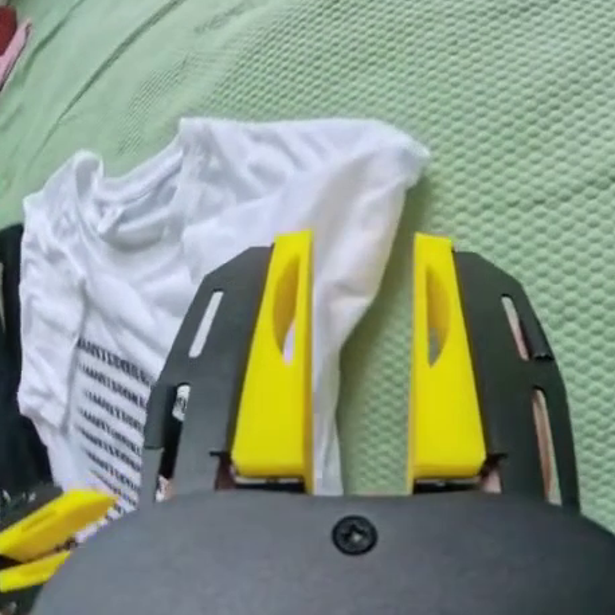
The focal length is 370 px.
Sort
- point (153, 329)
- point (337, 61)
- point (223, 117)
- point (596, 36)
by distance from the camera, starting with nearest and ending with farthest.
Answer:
point (596, 36) → point (337, 61) → point (223, 117) → point (153, 329)

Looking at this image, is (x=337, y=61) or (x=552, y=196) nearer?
(x=552, y=196)

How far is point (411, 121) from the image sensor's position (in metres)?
0.196

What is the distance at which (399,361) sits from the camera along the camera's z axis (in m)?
0.203

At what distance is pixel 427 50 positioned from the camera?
0.188 metres

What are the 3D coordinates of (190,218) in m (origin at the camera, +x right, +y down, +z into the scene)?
(-0.095, -0.068, 0.287)

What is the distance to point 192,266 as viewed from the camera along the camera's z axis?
0.923 ft

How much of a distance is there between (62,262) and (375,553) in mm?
476

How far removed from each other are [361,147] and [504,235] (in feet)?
0.302

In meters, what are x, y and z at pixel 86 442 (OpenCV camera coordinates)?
(-0.278, 0.173, 0.422)

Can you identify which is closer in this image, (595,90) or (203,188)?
(595,90)

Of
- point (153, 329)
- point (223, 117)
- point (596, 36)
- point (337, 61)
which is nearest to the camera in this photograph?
point (596, 36)

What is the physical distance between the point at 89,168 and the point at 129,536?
1.423 ft

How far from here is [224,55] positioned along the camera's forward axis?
0.278 meters

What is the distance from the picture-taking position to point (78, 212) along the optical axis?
375 millimetres

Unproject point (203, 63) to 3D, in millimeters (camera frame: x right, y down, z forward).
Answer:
(-104, -217, 294)

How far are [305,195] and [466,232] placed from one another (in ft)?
0.300

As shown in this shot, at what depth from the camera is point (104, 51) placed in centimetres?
41.2

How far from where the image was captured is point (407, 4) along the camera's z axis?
193mm

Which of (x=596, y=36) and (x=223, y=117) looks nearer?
(x=596, y=36)

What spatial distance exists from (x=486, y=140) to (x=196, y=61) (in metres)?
0.281

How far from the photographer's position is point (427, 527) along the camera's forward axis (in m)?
0.048

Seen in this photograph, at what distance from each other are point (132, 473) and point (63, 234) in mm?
280
